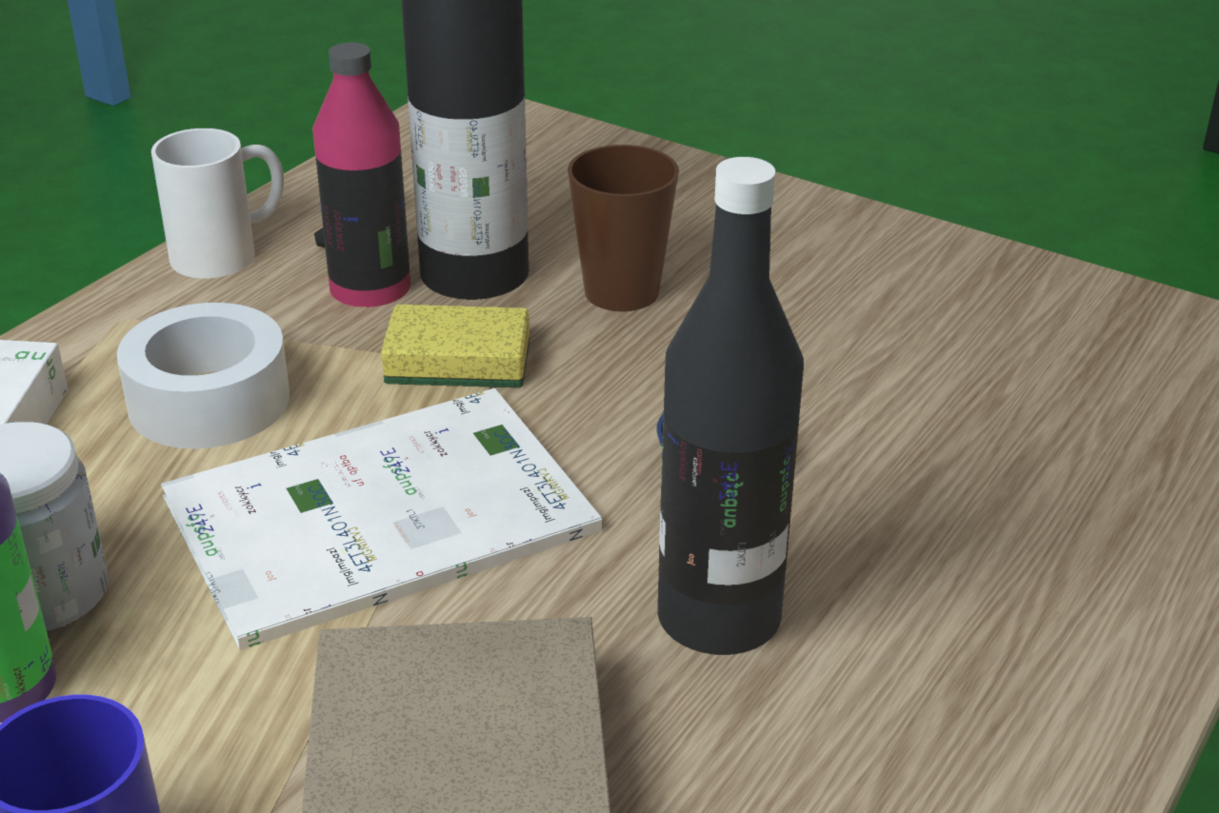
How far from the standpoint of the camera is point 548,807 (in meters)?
0.842

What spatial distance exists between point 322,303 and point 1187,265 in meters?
1.677

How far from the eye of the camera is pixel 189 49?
10.512ft

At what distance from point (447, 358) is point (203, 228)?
0.835ft

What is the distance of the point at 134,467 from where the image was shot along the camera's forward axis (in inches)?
44.84

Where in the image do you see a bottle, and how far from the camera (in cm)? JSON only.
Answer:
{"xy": [361, 186], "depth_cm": 125.0}

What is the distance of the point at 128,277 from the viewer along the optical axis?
1.345 metres

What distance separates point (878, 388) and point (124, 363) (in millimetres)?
535

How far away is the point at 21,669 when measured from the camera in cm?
93.5

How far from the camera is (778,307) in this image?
89.3cm

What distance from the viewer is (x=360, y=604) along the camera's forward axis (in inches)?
40.19

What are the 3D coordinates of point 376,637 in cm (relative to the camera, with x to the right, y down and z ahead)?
(-13.1, 13.0, 94.3)

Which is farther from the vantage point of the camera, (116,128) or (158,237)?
(116,128)

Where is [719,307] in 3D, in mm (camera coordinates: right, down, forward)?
(58, -52, 881)

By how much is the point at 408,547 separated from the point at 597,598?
0.125 metres

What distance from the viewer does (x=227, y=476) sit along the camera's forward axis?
1114mm

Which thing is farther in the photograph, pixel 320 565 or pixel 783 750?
pixel 320 565

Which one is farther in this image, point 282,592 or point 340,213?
point 340,213
